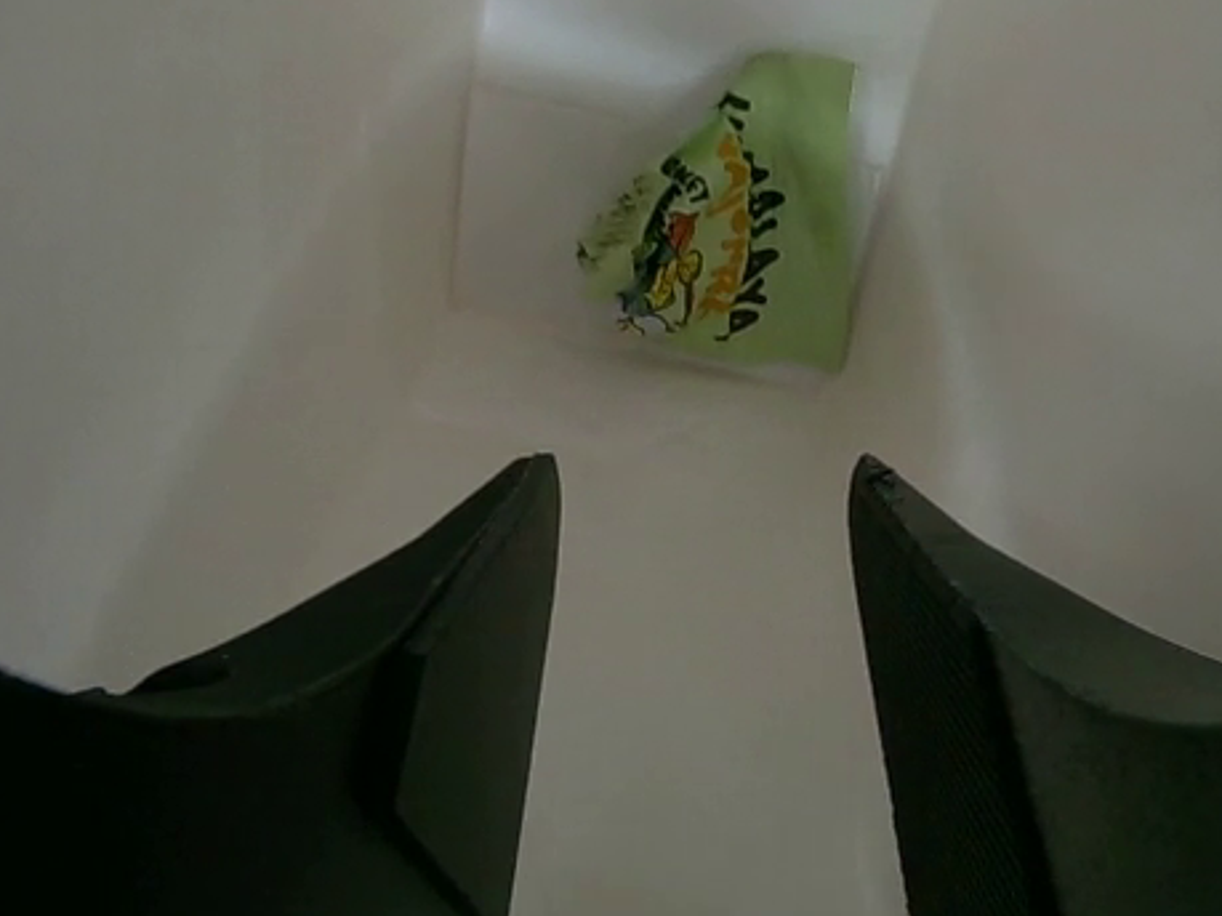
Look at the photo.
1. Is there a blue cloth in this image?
No.
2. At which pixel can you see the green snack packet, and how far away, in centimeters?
733,240, 27.8 cm
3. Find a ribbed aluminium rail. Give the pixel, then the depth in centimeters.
There isn't a ribbed aluminium rail in this view.
